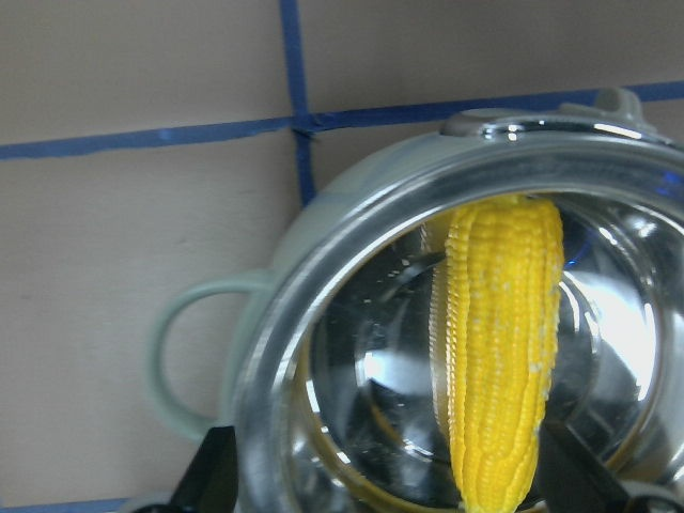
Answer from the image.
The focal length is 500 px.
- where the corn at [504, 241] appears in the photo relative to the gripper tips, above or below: above
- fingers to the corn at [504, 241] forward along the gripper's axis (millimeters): 48
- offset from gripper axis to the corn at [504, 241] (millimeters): right 52; up 60
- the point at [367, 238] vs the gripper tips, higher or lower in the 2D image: higher
